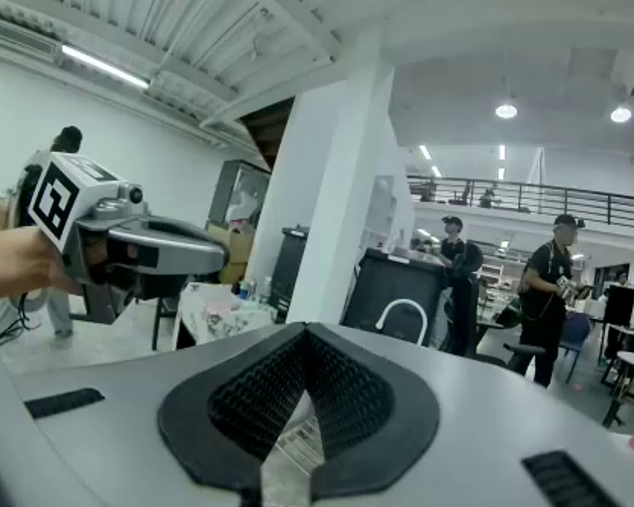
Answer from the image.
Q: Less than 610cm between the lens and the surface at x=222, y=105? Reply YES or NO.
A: YES.
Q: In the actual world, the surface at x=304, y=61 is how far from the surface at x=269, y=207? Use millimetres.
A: 1295mm.
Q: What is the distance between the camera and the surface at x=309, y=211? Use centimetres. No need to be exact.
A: 190cm.
